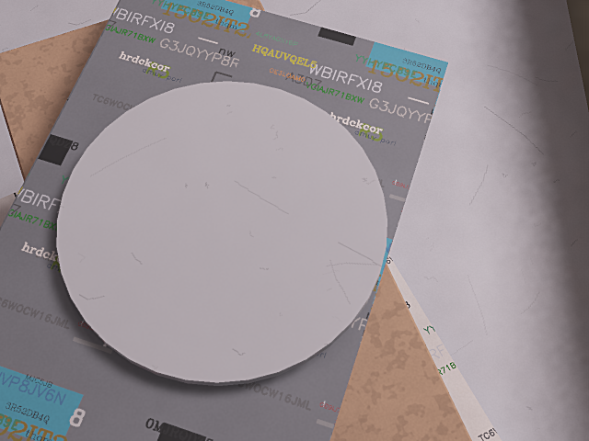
The photo places the coaster located at (222,232) at a depth of 10.5 in.
Between pixel (439,253) and pixel (93,195), the object deeper in the scene is pixel (439,253).
The vector from pixel (289,72) to the coaster located at (222,232) has a length of 2.6 in.
The additional distance from the camera to pixel (571,22), beyond pixel (289,72), is 6.5 in.
The vector from pixel (305,169) to pixel (93,195) has a length of 2.6 in.
Pixel (305,169) appears at a camera distance of 10.9 in.
